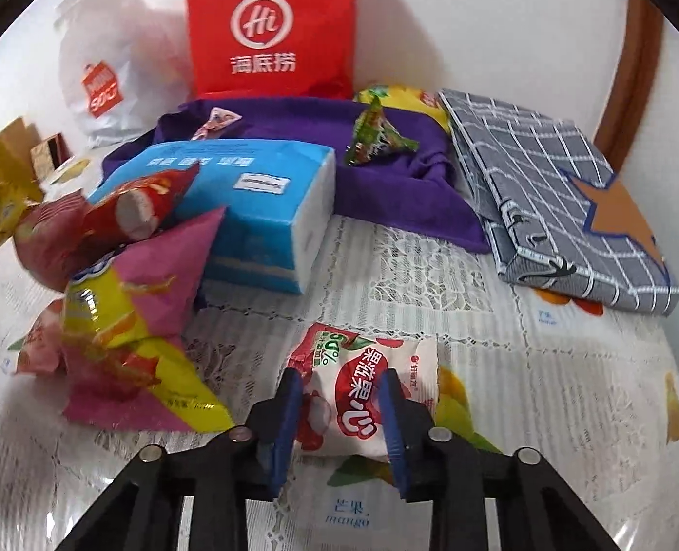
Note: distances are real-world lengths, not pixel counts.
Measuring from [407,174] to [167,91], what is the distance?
1.274 feet

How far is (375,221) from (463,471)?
0.18 metres

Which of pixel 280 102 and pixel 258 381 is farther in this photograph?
pixel 280 102

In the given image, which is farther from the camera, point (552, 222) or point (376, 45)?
point (376, 45)

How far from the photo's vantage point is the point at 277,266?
0.15 m

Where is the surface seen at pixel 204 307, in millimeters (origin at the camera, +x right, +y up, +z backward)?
(-77, -17, -158)

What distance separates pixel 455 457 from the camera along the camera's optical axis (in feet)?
0.20

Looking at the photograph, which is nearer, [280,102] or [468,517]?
[468,517]

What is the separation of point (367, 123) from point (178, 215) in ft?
0.62

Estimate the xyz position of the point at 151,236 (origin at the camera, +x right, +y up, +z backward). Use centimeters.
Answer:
(-7.4, 1.7, -10.1)

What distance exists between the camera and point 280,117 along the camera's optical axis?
35.6 cm

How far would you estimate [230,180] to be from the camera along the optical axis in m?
0.14

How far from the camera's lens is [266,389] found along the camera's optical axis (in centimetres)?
12.9

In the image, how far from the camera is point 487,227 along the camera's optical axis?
21.4 cm

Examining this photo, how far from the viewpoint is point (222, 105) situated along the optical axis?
14.14 inches

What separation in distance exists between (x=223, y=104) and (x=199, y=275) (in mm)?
368

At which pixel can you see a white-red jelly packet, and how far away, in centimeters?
[363,389], 10.5 centimeters

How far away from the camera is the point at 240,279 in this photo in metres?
0.17
